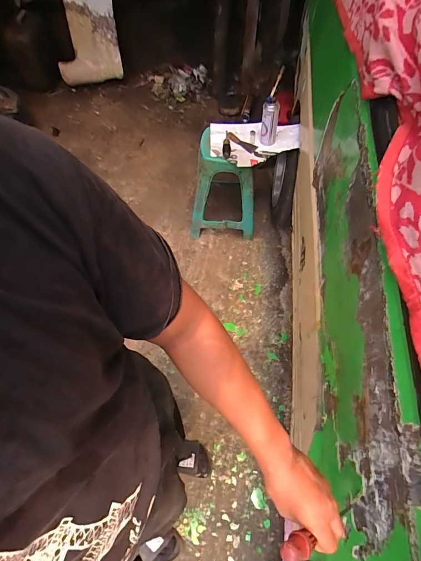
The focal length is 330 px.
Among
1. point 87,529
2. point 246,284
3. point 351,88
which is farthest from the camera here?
point 246,284

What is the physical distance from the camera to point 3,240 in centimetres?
18.3

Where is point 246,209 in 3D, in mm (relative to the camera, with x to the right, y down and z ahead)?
(170, -331, 1553)

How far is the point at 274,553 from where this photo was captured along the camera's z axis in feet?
3.537

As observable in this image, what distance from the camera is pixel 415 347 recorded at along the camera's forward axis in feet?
1.432

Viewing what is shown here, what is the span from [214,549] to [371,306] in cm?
101.3

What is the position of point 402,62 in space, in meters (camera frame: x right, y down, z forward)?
(0.376, -0.426, 0.650)

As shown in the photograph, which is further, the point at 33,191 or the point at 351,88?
the point at 351,88

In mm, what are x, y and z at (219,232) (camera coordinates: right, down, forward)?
(46, -243, 1683)

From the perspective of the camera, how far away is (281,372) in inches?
54.79

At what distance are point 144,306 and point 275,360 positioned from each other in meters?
1.183

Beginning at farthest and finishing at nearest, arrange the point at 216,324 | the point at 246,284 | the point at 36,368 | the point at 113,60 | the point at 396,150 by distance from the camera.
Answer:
the point at 113,60 > the point at 246,284 > the point at 396,150 > the point at 216,324 > the point at 36,368

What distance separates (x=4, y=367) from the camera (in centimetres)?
17.8

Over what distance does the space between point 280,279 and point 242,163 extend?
55.2 cm

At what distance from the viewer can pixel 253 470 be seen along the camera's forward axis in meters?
1.198

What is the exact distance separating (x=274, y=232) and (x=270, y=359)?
0.670 meters

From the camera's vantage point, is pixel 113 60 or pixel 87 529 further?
pixel 113 60

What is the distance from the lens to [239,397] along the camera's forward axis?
40.6cm

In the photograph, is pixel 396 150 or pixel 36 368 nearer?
pixel 36 368

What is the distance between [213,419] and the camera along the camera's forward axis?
127.5 centimetres

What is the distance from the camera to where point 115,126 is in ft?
6.828

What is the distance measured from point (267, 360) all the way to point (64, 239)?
1.272 metres
